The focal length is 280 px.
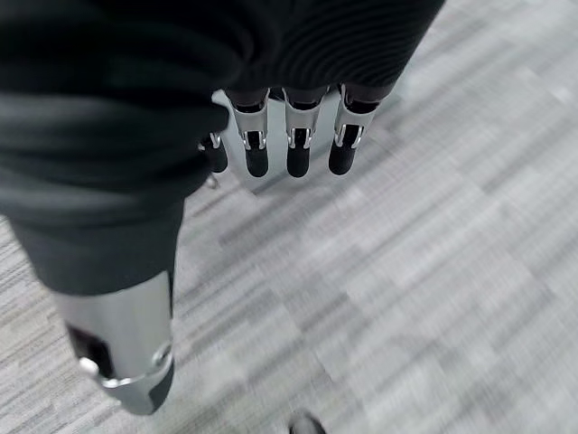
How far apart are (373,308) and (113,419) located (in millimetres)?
605

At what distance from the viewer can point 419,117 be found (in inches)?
31.66

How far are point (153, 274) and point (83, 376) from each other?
0.801 metres

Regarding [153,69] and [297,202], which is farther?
[297,202]

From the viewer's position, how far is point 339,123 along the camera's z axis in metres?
0.137

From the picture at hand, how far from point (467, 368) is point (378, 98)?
64.3 cm

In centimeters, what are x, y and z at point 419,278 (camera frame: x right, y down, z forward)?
(31.6, 10.3, 62.7)

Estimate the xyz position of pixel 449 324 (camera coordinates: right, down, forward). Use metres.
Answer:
(0.353, 0.189, 0.581)

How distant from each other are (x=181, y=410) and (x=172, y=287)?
26.08 inches

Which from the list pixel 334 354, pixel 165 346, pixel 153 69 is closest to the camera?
pixel 153 69

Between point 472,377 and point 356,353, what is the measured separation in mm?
214

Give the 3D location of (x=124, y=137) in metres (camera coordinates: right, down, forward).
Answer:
(-0.022, -0.014, 0.042)

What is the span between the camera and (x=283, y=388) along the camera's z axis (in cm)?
58.2

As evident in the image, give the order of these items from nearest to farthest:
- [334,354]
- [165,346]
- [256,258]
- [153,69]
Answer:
1. [153,69]
2. [165,346]
3. [334,354]
4. [256,258]

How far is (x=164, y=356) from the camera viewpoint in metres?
0.070

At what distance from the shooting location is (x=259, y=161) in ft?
0.552

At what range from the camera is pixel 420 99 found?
0.828 m

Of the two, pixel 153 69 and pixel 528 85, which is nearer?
pixel 153 69

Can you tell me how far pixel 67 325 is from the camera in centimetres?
6.0

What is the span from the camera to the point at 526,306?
571 millimetres

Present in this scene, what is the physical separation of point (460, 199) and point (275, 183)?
459mm

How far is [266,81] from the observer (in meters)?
0.073

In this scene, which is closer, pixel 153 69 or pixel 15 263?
pixel 153 69
